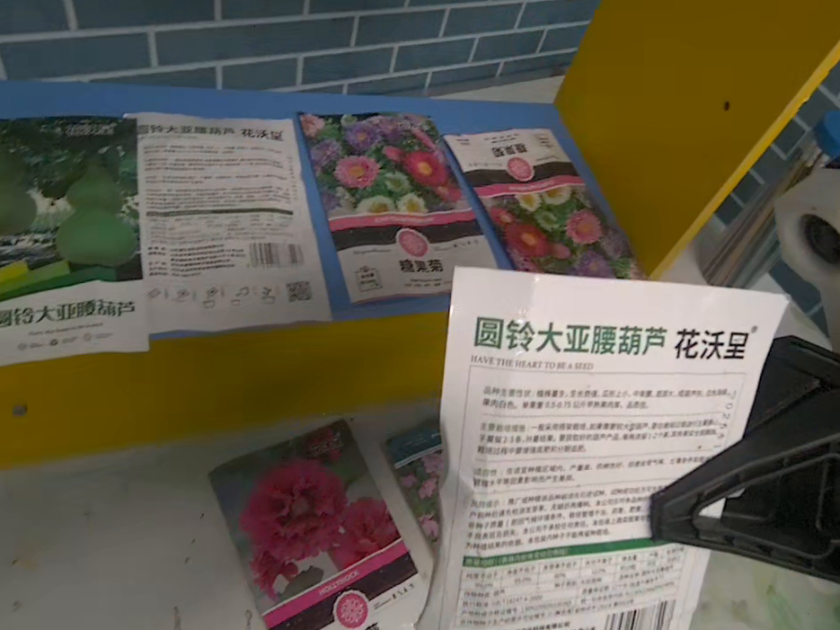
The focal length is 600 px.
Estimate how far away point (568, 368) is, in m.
0.19
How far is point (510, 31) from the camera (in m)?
0.82
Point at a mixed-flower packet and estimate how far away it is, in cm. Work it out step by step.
Location: (338, 588)
Opposite edges: (254, 595), (400, 539)
Span in the image = √((400 - 254)² + (595 - 539)²) = 156 px
Physical span ≈ 10.8 cm
Distance from the camera = focal length × physical span / span in the image = 600 × 10.8 / 156 = 41.5 cm
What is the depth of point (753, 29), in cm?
38.4
